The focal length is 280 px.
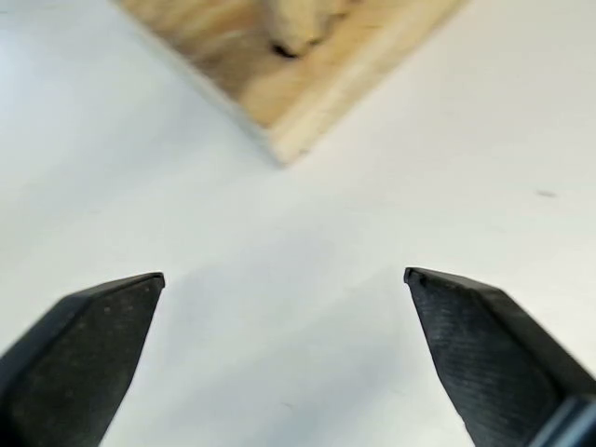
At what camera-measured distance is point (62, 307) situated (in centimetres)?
6.5

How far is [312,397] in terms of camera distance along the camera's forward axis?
0.350 feet

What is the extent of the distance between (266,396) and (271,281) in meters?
0.044

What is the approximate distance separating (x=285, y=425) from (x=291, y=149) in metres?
0.113

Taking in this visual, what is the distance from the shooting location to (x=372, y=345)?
4.14 inches

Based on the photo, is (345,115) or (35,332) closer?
(35,332)

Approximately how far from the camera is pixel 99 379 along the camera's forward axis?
0.066 meters

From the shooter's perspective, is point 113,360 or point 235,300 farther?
point 235,300

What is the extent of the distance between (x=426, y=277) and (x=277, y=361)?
2.54 inches

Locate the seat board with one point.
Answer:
[307,56]

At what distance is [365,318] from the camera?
10.8cm

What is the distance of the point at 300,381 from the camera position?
109 millimetres

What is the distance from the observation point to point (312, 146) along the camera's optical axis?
13.1 cm

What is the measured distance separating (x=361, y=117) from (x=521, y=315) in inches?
4.04

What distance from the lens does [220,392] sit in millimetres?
113

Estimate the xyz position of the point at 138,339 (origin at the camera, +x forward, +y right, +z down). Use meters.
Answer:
(0.085, -0.046, 0.027)

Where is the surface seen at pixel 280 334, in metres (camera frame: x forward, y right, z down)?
(0.115, -0.005, 0.035)
